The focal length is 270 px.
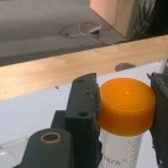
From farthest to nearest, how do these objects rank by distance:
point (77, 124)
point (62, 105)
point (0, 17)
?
point (0, 17) → point (62, 105) → point (77, 124)

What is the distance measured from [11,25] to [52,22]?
0.994 feet

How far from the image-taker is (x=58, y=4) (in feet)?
7.774

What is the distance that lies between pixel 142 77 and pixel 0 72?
8.89 inches

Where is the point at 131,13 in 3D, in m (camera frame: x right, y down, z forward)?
(0.327, -0.484, 1.836)

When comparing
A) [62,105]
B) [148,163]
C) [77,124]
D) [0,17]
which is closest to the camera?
[77,124]

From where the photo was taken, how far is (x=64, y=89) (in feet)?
1.254

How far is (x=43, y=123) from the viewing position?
0.329 metres

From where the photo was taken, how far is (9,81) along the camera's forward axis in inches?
16.38

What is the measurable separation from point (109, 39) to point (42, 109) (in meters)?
1.689

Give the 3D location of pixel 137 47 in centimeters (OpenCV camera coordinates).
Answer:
(11.0, -7.4, 54.6)

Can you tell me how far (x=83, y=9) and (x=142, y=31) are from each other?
866mm

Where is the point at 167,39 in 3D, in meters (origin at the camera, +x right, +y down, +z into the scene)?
(0.186, -0.100, 0.593)

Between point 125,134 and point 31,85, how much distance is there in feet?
1.094

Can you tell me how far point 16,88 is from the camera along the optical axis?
404 mm

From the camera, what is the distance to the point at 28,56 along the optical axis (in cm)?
166.7

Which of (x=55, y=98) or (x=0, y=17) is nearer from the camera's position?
(x=55, y=98)

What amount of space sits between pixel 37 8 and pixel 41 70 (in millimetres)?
1926

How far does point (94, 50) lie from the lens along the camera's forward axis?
1.700 ft

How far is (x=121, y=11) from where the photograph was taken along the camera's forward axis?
192.5cm

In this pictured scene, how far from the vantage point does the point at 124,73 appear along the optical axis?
434 mm
